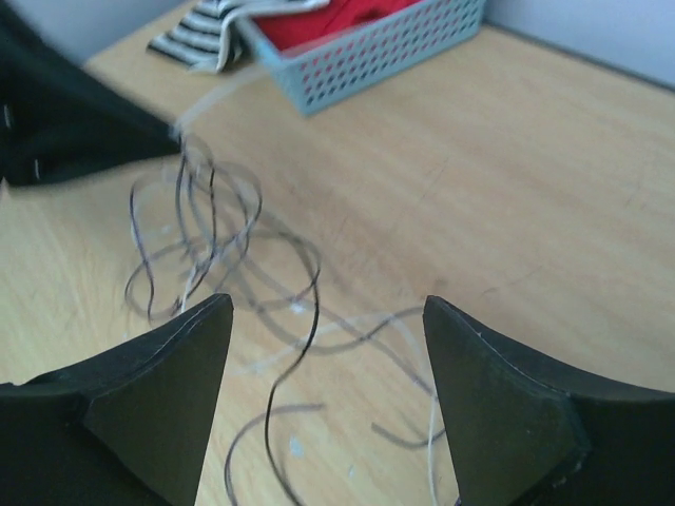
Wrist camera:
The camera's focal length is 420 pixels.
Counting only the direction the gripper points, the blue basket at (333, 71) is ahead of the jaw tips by 38.4 cm.
